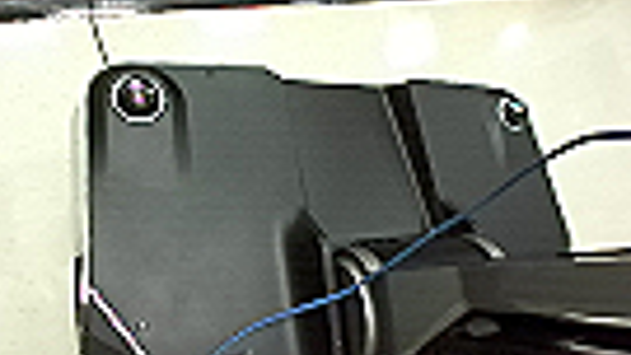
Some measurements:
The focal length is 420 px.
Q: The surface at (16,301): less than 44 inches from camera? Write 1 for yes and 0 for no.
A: 1
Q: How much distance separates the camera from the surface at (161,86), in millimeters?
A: 466 millimeters.
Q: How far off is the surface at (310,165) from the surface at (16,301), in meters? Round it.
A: 0.49 meters.
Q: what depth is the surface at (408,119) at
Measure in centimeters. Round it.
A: 62 centimeters.
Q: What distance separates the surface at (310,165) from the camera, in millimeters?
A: 546 millimeters.
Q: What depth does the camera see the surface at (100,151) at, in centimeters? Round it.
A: 43 centimeters.
